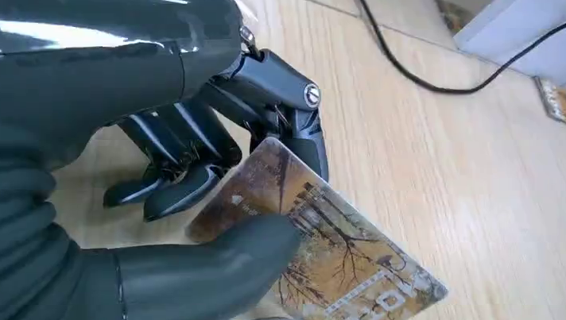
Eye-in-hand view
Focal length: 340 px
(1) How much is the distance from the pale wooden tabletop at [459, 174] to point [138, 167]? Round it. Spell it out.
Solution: Nine inches.
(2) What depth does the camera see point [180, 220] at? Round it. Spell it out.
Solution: Six inches.
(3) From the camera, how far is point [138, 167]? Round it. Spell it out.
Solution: Six inches.
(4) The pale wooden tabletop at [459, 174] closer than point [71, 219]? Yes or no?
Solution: No.
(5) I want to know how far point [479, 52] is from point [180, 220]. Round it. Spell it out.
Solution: Thirteen inches.
